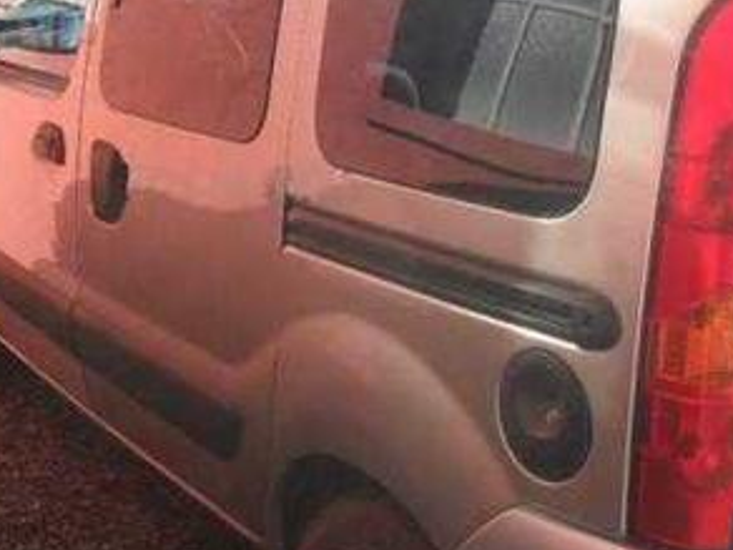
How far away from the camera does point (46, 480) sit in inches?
167

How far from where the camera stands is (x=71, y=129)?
3.49m

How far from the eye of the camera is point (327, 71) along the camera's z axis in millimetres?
2566

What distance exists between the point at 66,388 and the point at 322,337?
1.44 m

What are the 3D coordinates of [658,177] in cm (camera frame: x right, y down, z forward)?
(38, -13, 196)

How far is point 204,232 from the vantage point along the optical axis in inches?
115

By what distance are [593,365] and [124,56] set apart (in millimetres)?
1618

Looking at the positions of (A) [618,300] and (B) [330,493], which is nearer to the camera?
(A) [618,300]

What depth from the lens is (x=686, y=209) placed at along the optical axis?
76.7 inches

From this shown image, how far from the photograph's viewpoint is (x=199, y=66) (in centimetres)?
297

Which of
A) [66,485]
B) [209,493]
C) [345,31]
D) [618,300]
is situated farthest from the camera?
[66,485]

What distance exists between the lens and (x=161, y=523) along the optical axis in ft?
13.1

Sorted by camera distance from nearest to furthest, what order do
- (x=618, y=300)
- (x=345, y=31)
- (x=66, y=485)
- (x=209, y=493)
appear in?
1. (x=618, y=300)
2. (x=345, y=31)
3. (x=209, y=493)
4. (x=66, y=485)

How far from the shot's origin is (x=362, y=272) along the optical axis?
8.07ft

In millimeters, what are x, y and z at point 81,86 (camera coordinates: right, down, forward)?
(-667, -441, 3454)

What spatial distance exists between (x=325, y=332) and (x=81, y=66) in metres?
1.23

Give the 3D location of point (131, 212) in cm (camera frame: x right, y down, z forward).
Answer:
(-51, -13, 321)

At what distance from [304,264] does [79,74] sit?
1.13m

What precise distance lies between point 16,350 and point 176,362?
3.93ft

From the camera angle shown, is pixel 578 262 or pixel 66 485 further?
pixel 66 485

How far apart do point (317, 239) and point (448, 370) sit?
0.41 m

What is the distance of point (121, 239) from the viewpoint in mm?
3272

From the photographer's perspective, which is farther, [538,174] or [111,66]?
[111,66]
